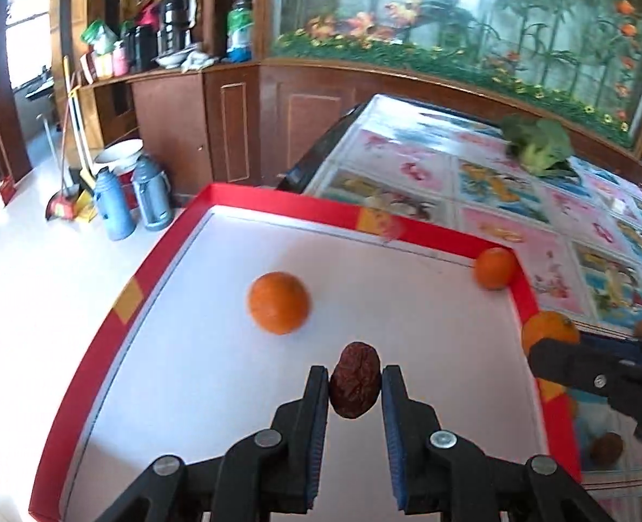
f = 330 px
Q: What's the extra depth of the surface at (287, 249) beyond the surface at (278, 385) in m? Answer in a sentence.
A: In this image, the surface at (287, 249) is behind the surface at (278, 385) by roughly 0.081 m.
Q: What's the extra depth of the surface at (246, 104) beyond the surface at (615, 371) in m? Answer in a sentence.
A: In this image, the surface at (246, 104) is behind the surface at (615, 371) by roughly 1.251 m.
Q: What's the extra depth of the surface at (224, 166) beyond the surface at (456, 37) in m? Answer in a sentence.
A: In this image, the surface at (224, 166) is behind the surface at (456, 37) by roughly 0.435 m.
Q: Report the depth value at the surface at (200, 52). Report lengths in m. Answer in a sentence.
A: The camera depth at the surface at (200, 52) is 1.150 m.
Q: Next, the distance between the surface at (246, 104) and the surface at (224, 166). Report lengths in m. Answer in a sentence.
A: The straight-line distance between the surface at (246, 104) and the surface at (224, 166) is 0.313 m.
